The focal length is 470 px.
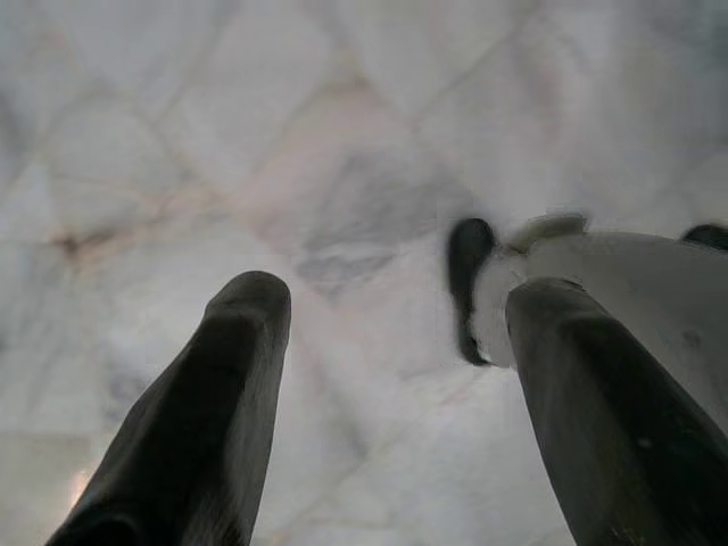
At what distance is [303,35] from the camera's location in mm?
549

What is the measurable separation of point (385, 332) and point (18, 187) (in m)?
0.509

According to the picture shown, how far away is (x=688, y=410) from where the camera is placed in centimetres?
6.2

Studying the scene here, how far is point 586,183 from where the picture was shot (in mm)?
566

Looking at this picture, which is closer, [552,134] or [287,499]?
[552,134]

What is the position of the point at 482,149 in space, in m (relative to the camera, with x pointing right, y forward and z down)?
(0.138, 0.562, -0.147)

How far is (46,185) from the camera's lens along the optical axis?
1.948ft

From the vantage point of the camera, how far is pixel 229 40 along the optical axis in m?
0.554

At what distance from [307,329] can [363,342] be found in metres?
0.076

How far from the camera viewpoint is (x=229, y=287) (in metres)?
0.098

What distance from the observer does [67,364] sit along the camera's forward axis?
643 millimetres

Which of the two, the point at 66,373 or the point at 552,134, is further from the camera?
the point at 66,373

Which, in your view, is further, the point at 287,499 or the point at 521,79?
the point at 287,499

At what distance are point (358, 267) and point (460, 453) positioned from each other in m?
0.290

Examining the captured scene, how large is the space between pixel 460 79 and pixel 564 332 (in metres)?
0.531

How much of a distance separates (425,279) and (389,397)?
165 mm

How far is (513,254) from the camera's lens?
0.371 m

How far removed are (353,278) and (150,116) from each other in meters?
0.323

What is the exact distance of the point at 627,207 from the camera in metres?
0.570

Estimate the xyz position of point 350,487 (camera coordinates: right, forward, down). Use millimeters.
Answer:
(-25, 632, 297)

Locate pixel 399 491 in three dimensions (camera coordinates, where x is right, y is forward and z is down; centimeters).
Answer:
(4.2, 63.0, 30.2)
